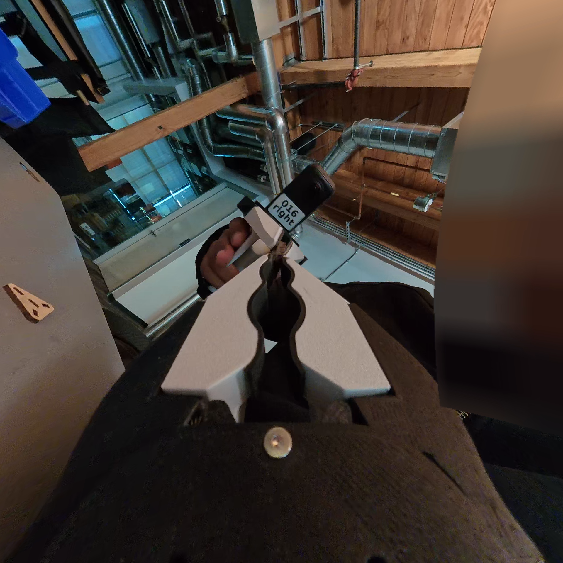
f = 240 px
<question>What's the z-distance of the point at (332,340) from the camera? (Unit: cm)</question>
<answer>Around 7.9 cm.</answer>
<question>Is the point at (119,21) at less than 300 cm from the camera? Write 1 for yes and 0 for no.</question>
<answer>0</answer>
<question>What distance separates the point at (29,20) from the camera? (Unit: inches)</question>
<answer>It's 39.6 in away.</answer>
